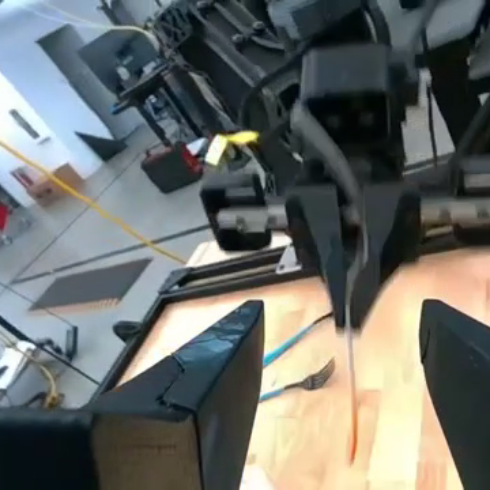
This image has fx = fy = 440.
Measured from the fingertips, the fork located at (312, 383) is 442 mm away.
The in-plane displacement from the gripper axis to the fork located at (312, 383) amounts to 5 mm to the right and 275 mm down.
